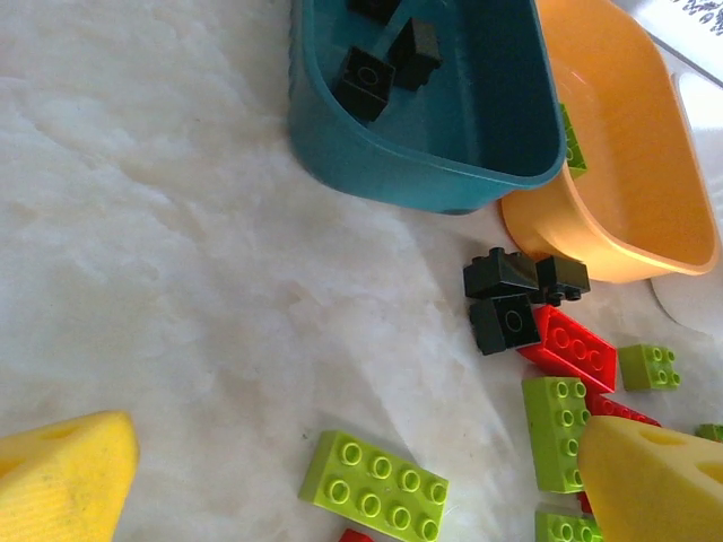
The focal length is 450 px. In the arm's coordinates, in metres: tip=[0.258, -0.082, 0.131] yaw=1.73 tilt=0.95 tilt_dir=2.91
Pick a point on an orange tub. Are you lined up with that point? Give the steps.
Orange tub: at (634, 217)
Spot straight below the gripper: (226, 448)
Offset right in the picture ≈ 0.315 m
Offset up in the picture ≈ 0.186 m
Picture right, in the arm's axes = (cos(yaw), sin(yaw)) = (cos(1.73), sin(1.73)) = (-0.159, 0.987)
Picture up, in the arm's axes = (-sin(yaw), cos(yaw)) = (-0.987, -0.159)
Move = offset right · picture right + offset up · picture up = 0.315 · (-0.159, 0.987) + 0.186 · (-0.987, -0.159) = (-0.234, 0.281) m
Goal = tip + move = (0.258, -0.082) + (-0.234, 0.281) = (0.024, 0.199) m
Length of the move = √((-0.234)² + 0.281²) = 0.366 m
Lined up (within 0.02 m)? 0.366 ≥ 0.02, so no
